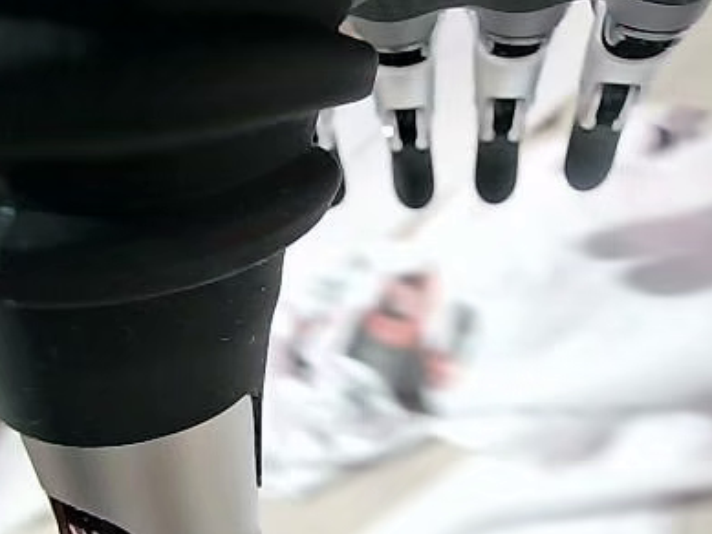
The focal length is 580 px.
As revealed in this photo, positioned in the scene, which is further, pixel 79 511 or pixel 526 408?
pixel 526 408

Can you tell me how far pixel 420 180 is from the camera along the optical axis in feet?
0.540

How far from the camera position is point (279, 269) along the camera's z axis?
67 millimetres

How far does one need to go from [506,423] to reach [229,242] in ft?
0.559

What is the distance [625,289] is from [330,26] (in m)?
0.183

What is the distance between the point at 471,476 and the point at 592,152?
0.113 meters

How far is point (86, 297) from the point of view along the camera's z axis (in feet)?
0.173

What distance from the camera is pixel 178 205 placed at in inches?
2.13

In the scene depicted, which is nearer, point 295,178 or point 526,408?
point 295,178

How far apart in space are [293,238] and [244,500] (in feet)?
0.123

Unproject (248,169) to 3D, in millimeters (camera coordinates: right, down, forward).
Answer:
(-10, -9, 57)

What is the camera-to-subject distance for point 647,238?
21.9 centimetres

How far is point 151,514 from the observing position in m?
0.068

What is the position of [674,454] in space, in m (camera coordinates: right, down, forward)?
(0.092, 0.054, 0.155)

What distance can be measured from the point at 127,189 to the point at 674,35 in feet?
0.332

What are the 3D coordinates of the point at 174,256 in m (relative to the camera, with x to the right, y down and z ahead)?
(-0.016, -0.001, 0.054)

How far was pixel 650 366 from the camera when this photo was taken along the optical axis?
0.593 feet

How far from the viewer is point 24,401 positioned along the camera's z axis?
61 millimetres

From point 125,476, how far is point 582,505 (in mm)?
141

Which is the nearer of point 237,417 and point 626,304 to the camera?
point 237,417

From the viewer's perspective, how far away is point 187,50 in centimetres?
4.8
